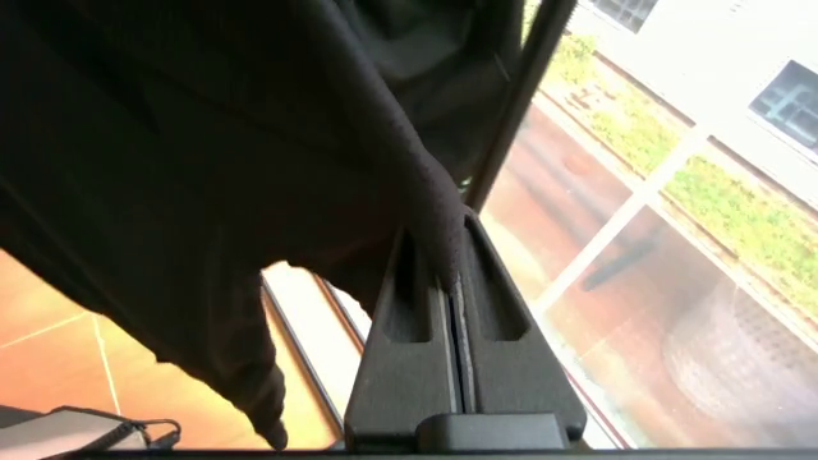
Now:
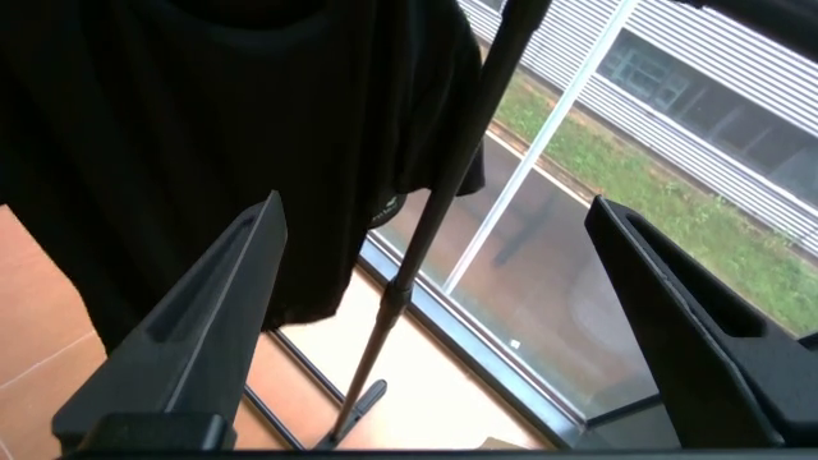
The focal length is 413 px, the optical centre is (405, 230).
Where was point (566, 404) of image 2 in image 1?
out of view
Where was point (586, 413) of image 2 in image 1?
out of view
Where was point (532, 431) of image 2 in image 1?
out of view
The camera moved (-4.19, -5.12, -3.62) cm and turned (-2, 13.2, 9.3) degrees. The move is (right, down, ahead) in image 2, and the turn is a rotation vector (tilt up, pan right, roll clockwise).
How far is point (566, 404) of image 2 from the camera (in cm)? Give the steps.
Same point in image 1: out of view, so can't triangulate
Estimated depth ≈ 125.2 cm
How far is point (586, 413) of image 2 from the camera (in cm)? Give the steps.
Same point in image 1: out of view, so can't triangulate
Estimated depth ≈ 124.6 cm
